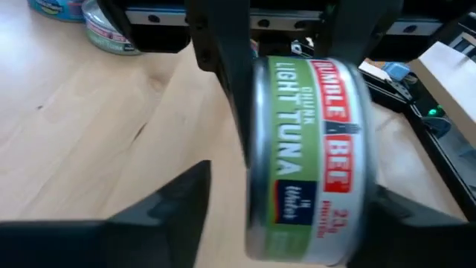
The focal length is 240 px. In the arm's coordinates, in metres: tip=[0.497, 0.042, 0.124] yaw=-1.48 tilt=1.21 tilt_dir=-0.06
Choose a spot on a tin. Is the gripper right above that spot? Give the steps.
Tin: at (309, 155)
Where the gripper would land: (261, 175)
Gap right in the image ≈ -0.003 m
Gap up in the image ≈ -0.020 m, ignoring height (the point only appears above the landing spot because of the viewpoint)
Image right, in the arm's axes = (cos(yaw), sin(yaw)) = (cos(-1.48), sin(-1.48)) = (0.091, -0.996)
Image up, in the arm's axes = (-sin(yaw), cos(yaw)) = (0.996, 0.091)
Move = gap right × image right + gap up × image up = -0.003 × (0.091, -0.996) + (-0.020) × (0.996, 0.091) = (-0.020, 0.001) m
Target = tip + move = (0.497, 0.042) + (-0.020, 0.001) = (0.477, 0.043) m
Length of the move = √((-0.020)² + 0.001²) = 0.02002 m
Lined up (within 0.02 m)? 0.02002 ≥ 0.02, so no
